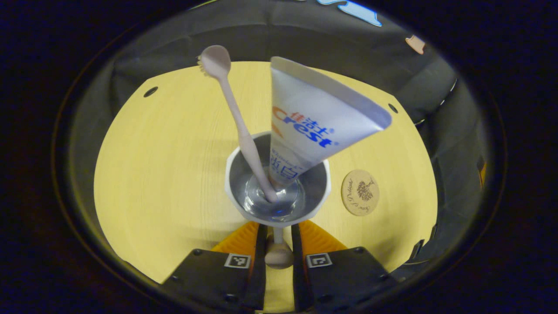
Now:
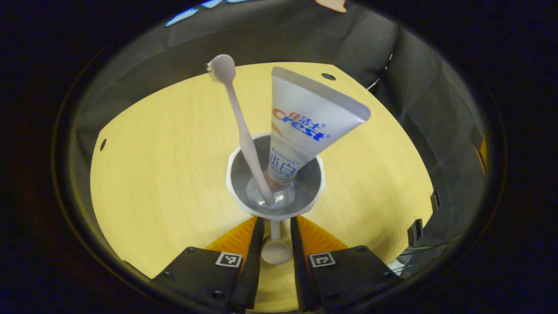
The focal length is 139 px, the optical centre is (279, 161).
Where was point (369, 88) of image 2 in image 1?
[415, 124]
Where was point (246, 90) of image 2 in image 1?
hidden
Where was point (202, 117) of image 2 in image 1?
hidden
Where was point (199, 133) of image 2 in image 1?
hidden
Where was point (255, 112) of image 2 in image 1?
hidden
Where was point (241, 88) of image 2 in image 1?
hidden
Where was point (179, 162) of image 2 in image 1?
hidden
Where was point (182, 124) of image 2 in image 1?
hidden
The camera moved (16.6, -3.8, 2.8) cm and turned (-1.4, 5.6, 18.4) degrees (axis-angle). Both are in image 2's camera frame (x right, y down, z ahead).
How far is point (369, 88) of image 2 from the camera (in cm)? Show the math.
Same point in image 1: (415, 124)
Lens distortion: too large to triangulate
Estimated depth ~ 60.6 cm
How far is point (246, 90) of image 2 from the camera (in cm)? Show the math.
Same point in image 1: hidden, so can't triangulate
Estimated depth ~ 28.8 cm
